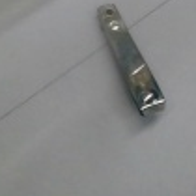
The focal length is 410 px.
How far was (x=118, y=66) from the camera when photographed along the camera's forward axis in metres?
0.189

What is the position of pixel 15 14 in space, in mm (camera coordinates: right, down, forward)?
(-39, -40, 191)

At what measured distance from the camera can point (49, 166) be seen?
172 mm

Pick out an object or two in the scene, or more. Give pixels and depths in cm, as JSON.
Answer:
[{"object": "clipper", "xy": [131, 62], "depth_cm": 18.6}]

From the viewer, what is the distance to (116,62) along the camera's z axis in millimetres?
190

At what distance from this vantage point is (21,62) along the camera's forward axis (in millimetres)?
184

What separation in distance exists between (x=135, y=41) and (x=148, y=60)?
11 mm

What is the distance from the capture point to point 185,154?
0.595 ft

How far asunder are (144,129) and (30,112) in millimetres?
51

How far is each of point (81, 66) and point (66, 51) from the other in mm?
10

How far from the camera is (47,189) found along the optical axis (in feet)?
0.556

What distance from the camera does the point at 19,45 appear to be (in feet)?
0.611

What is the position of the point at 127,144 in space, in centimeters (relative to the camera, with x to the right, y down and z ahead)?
(1.3, 2.0, 17.9)

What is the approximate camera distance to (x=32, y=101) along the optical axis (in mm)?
179

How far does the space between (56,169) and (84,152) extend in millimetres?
14
